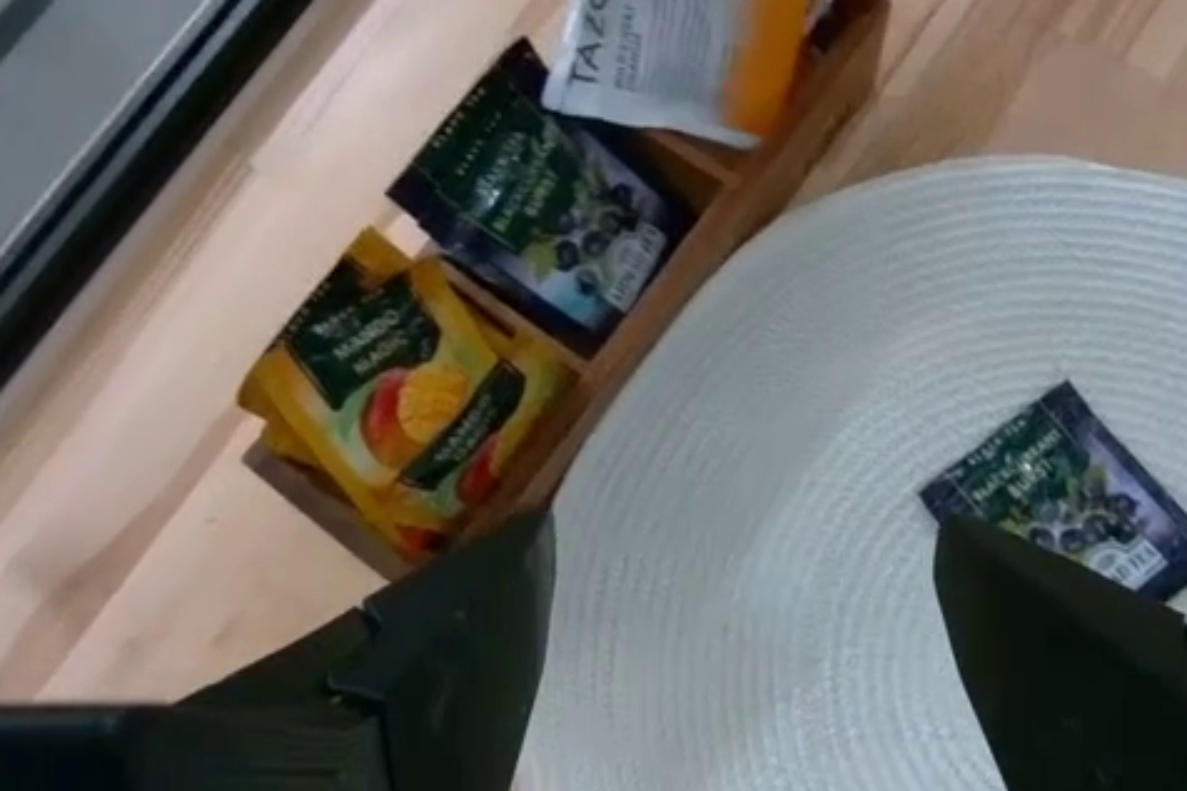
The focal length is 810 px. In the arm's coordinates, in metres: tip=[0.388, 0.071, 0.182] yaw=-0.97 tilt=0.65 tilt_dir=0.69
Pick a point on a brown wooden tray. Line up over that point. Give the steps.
Brown wooden tray: at (741, 178)
Going straight down, the gripper lands at: (758, 616)
Error right in the image ≈ -0.001 m
Error up in the image ≈ 0.144 m
Image right, in the arm's axes = (cos(yaw), sin(yaw)) = (cos(-0.97), sin(-0.97)) = (0.565, -0.825)
Image up, in the arm's axes = (-sin(yaw), cos(yaw)) = (0.825, 0.565)
Move = error right * image right + error up * image up = -0.001 * (0.565, -0.825) + 0.144 * (0.825, 0.565) = (0.118, 0.082) m
New position = tip + move = (0.388, 0.071) + (0.118, 0.082) = (0.506, 0.153) m
Length of the move = sqrt(0.118^2 + 0.082^2) = 0.144 m
Lined up before moving (within 0.02 m)? 0.144 >= 0.02, so no
